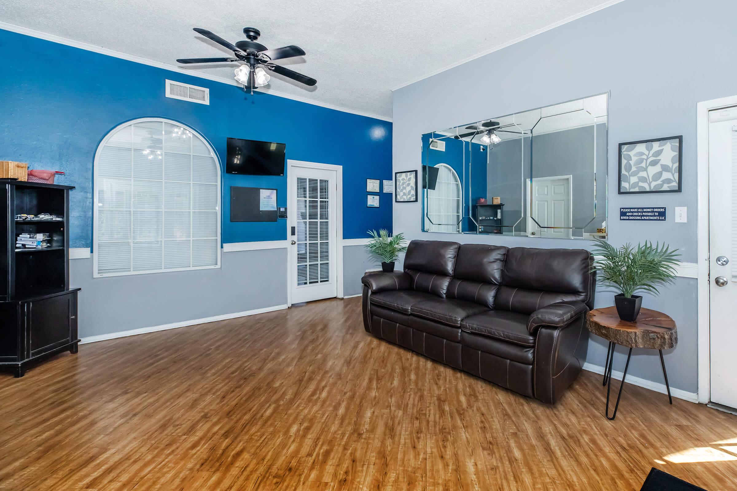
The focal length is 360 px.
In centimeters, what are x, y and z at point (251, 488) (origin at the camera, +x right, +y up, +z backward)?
(-57, -119, -178)

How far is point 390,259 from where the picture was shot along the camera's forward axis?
4996 mm

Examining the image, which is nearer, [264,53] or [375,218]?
[264,53]

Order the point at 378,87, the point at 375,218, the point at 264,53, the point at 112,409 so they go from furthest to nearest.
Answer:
1. the point at 375,218
2. the point at 378,87
3. the point at 264,53
4. the point at 112,409

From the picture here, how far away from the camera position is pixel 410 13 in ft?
10.6

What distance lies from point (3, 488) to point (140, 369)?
145 cm

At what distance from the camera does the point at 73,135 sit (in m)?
3.77

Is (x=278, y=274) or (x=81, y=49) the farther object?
(x=278, y=274)

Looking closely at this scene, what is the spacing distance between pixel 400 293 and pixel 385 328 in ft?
1.31

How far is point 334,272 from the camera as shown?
609cm

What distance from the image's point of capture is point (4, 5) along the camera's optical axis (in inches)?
124

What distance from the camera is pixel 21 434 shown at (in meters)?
2.22

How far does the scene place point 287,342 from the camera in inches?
155

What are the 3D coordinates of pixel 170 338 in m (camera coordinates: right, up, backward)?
(-2.21, -1.03, -4.07)

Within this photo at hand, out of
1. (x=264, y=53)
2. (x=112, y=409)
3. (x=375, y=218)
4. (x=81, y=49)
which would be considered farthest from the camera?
(x=375, y=218)

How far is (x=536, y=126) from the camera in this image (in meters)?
3.50

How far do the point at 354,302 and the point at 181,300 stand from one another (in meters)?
2.50

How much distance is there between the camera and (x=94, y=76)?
389 cm

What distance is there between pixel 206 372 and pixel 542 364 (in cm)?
269

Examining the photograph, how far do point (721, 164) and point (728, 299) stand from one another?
0.93 meters

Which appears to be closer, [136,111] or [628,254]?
[628,254]

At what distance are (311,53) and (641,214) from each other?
355 cm

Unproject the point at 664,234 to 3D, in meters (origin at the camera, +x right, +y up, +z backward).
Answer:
(2.26, 0.08, -2.78)
